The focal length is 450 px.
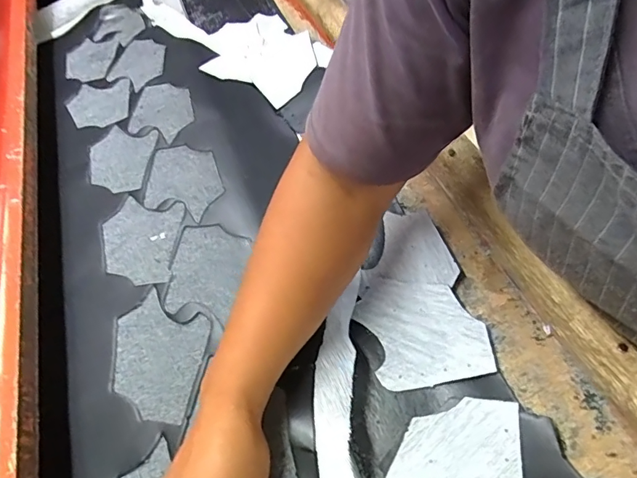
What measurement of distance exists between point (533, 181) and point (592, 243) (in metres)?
0.04

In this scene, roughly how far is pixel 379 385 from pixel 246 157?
315mm

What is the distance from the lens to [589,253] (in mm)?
229

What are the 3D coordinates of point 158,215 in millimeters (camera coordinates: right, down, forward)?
(-188, -28, 529)

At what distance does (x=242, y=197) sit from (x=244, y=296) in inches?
7.36

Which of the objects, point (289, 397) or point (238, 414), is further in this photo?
point (289, 397)

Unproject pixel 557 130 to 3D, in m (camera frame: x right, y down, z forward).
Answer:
(0.114, -0.052, 0.214)

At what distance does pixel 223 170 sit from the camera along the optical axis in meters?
0.54

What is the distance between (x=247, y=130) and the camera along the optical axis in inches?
22.86

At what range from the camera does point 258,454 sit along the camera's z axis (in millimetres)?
326

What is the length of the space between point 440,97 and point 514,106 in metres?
0.05

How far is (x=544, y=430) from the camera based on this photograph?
0.33m

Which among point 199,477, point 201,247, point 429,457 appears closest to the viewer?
point 199,477

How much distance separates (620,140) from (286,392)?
11.77 inches

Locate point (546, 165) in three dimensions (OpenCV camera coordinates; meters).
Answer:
(0.117, -0.038, 0.230)

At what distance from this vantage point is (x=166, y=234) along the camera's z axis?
20.16 inches

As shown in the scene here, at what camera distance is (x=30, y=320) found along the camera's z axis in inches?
16.61

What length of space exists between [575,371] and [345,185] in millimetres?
234

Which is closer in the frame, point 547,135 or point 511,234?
point 547,135

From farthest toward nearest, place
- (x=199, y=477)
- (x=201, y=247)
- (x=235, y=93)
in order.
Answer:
(x=235, y=93)
(x=201, y=247)
(x=199, y=477)

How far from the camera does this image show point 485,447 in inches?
13.68

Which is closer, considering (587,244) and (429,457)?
(587,244)

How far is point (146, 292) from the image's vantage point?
1.560 ft
